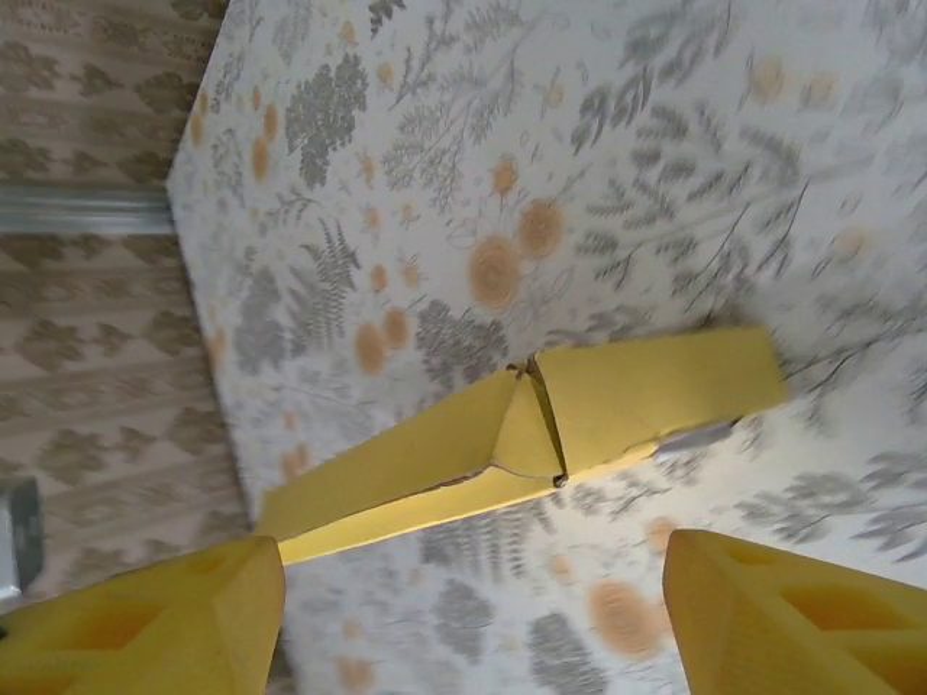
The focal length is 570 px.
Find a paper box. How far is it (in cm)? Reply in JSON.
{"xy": [577, 413], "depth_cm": 13.7}
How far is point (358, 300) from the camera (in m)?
0.43
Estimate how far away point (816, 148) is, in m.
0.20
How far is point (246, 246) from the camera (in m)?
0.58
